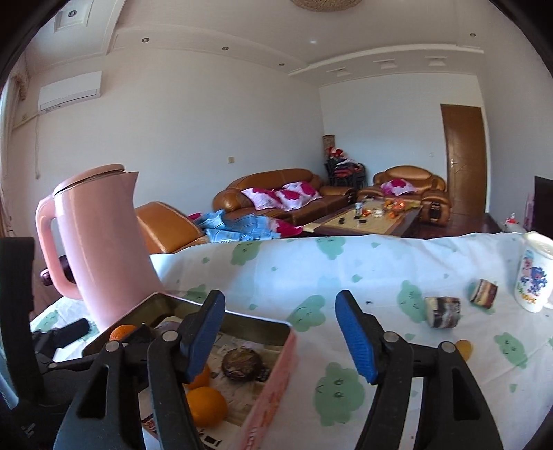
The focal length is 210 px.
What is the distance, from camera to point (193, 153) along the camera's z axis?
230.9 centimetres

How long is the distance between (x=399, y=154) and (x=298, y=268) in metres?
4.17

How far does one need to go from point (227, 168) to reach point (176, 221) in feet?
5.84

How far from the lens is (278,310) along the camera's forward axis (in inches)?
10.75

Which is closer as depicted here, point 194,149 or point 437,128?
point 194,149

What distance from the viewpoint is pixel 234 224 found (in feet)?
4.73

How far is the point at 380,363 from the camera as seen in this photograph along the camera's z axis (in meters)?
0.07

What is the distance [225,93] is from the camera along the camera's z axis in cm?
245.3

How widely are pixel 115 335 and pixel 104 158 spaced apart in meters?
2.34

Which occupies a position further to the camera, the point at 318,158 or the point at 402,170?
the point at 318,158

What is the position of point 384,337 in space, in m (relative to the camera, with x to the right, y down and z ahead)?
(0.045, 0.043, 0.076)

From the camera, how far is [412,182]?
9.756ft

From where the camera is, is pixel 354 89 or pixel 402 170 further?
pixel 354 89

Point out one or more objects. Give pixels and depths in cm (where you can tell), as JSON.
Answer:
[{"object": "white printed mug", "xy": [532, 277]}, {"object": "cloud-patterned tablecloth", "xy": [345, 269], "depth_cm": 28.7}]

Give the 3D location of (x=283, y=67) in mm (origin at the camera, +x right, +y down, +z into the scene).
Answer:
(83, -3119, 2956)

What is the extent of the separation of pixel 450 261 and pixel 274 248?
281mm

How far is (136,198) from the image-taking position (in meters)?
1.89

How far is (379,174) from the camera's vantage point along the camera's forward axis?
3462 millimetres
